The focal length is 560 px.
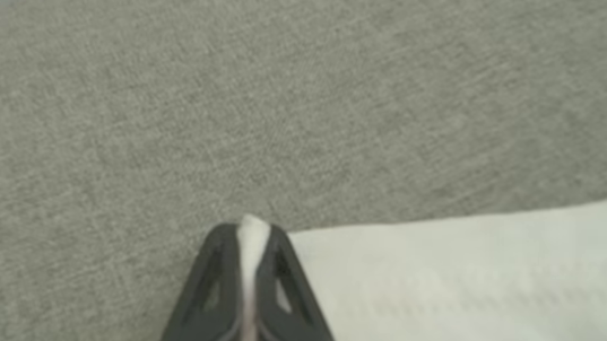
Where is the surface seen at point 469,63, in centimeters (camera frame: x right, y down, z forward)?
(3.5, -2.3, 12.6)

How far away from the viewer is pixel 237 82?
4.69 inches

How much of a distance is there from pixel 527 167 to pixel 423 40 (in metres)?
0.037

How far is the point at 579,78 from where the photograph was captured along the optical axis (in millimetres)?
126

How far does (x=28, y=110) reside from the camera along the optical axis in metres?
0.111

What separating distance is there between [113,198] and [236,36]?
0.165 feet

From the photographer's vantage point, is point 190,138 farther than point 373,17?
No

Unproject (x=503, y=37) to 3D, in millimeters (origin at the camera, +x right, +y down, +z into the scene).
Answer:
(44, -29, 131)

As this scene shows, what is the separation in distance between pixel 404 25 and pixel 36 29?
86 millimetres

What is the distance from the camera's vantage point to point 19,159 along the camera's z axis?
0.338ft

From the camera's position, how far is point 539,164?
4.42 inches

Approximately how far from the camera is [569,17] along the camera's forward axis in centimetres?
13.7

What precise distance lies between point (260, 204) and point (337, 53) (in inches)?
1.70

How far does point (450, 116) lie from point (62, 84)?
0.082m

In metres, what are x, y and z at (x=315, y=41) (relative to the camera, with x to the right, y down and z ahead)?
(0.003, -0.029, 0.128)

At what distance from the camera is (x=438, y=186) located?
10.8 centimetres

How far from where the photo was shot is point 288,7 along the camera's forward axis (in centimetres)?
13.6

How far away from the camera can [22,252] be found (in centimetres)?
9.1

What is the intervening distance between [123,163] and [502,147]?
0.074m
